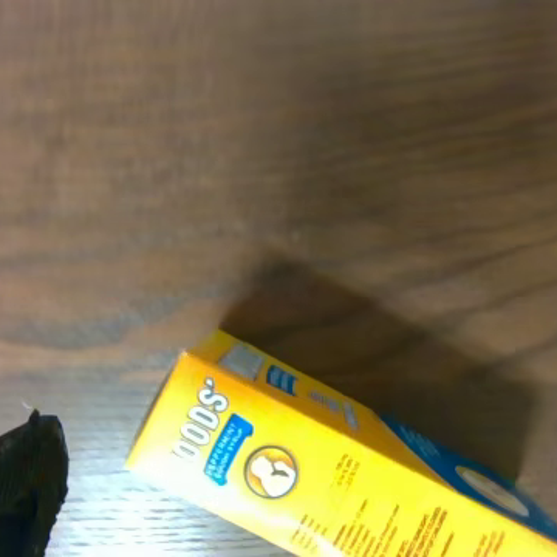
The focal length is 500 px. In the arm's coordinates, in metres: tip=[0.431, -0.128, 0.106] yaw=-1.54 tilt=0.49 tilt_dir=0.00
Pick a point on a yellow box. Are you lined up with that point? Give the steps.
Yellow box: pixel (257, 443)
Going straight down, the gripper lands at: (309, 396)
Error right in the image ~ -0.015 m
Error up in the image ~ -0.012 m
Image right, in the arm's axes = (cos(yaw), sin(yaw)) = (cos(-1.54), sin(-1.54)) = (0.031, -1.000)
Image up, in the arm's axes = (-sin(yaw), cos(yaw)) = (1.000, 0.031)
Move = error right * image right + error up * image up = -0.015 * (0.031, -1.000) + (-0.012) * (1.000, 0.031) = (-0.012, 0.015) m
Goal = tip + move = (0.431, -0.128) + (-0.012, 0.015) = (0.419, -0.113) m
Distance to move = sqrt((-0.012)**2 + 0.015**2) = 0.019 m
Lined up (within 0.02 m)? 0.019 < 0.02, so yes
